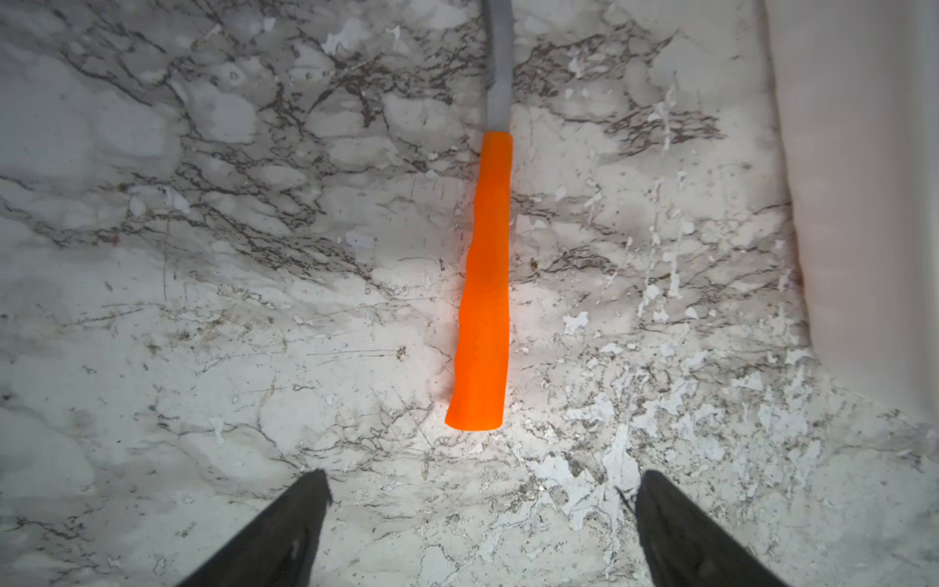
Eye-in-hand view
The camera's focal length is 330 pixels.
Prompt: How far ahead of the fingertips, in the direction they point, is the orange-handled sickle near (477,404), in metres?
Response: 0.070 metres

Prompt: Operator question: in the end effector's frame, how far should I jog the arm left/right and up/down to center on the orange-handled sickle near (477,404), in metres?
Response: right by 0.002 metres, down by 0.037 metres

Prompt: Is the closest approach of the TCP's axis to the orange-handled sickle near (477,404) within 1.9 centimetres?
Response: no

